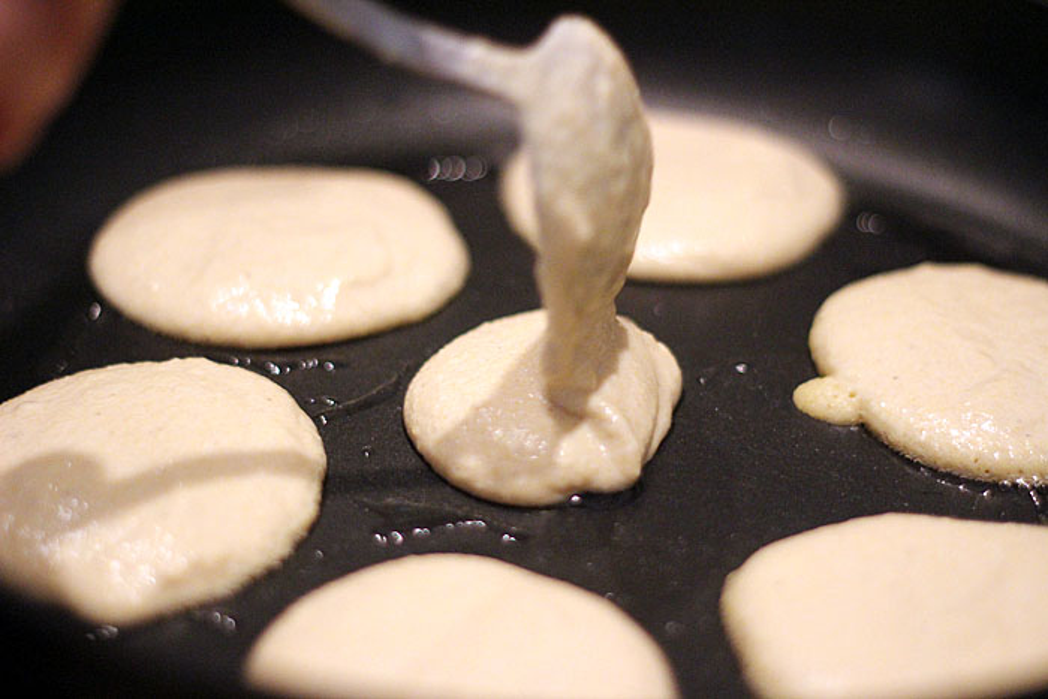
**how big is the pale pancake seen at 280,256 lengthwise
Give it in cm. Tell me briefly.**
Somewhere around 7.5 centimeters.

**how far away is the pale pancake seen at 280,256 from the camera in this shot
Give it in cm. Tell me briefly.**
Maybe 29.2 centimeters.

